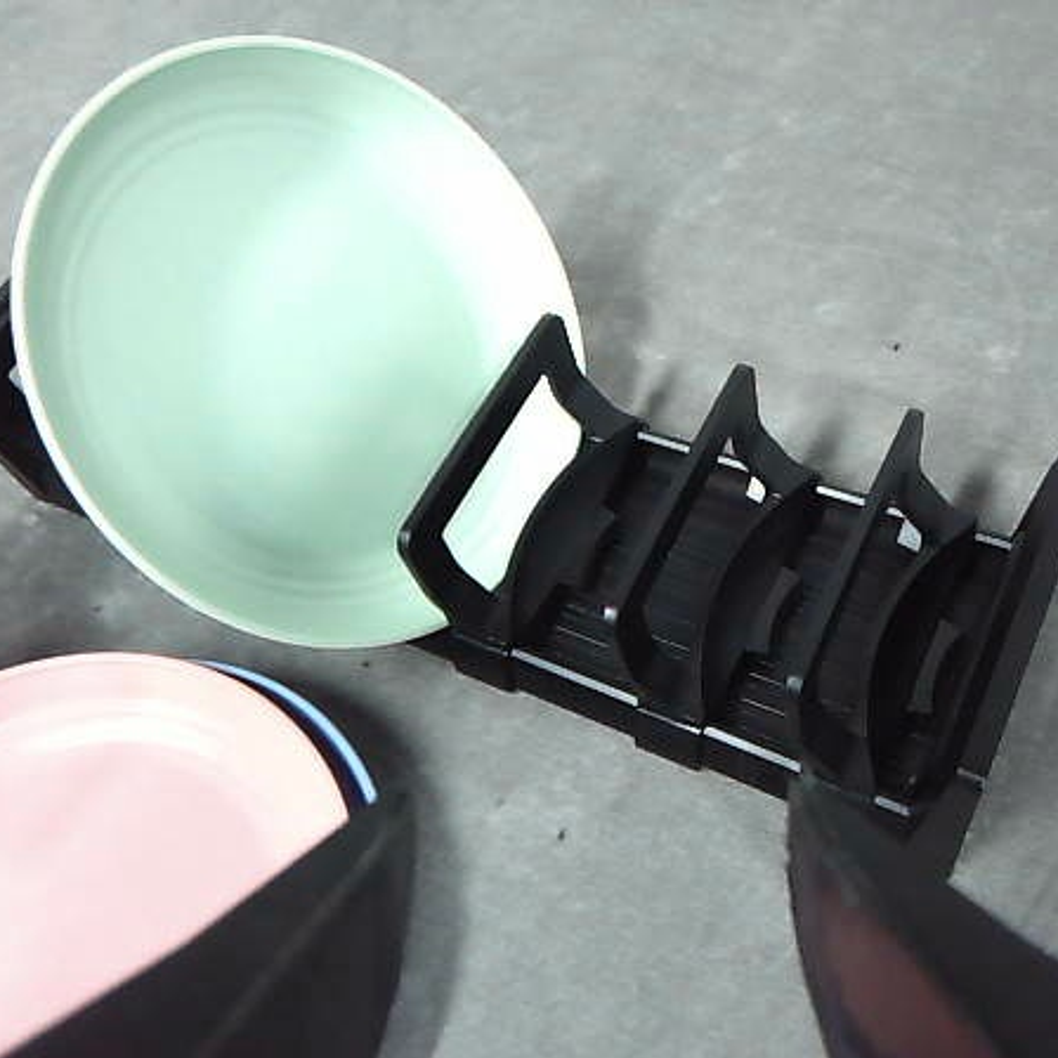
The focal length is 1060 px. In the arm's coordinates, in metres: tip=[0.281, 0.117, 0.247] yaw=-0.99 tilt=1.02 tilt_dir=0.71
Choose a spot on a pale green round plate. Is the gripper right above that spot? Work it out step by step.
Pale green round plate: at (282, 331)
Where the gripper would land: below the picture
Error right in the picture ≈ -0.135 m
Error up in the picture ≈ 0.231 m
Picture right, in the arm's axes = (cos(yaw), sin(yaw)) = (cos(-0.99), sin(-0.99)) = (0.549, -0.836)
Picture up, in the arm's axes = (-sin(yaw), cos(yaw)) = (0.836, 0.549)
Move = error right * picture right + error up * picture up = -0.135 * (0.549, -0.836) + 0.231 * (0.836, 0.549) = (0.119, 0.240) m
New position = tip + move = (0.281, 0.117) + (0.119, 0.240) = (0.400, 0.357) m
Distance to move = sqrt(0.119^2 + 0.240^2) = 0.268 m
Lined up (within 0.02 m)? 0.268 >= 0.02, so no
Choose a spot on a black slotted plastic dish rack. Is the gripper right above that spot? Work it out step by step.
Black slotted plastic dish rack: at (766, 615)
Where the gripper would land: below the picture
Error right in the picture ≈ 0.019 m
Error up in the picture ≈ 0.155 m
Picture right, in the arm's axes = (cos(yaw), sin(yaw)) = (cos(-0.99), sin(-0.99)) = (0.549, -0.836)
Picture up, in the arm's axes = (-sin(yaw), cos(yaw)) = (0.836, 0.549)
Move = error right * picture right + error up * picture up = 0.019 * (0.549, -0.836) + 0.155 * (0.836, 0.549) = (0.140, 0.069) m
New position = tip + move = (0.281, 0.117) + (0.140, 0.069) = (0.421, 0.186) m
Distance to move = sqrt(0.140^2 + 0.069^2) = 0.156 m
Lined up (within 0.02 m)? 0.156 >= 0.02, so no
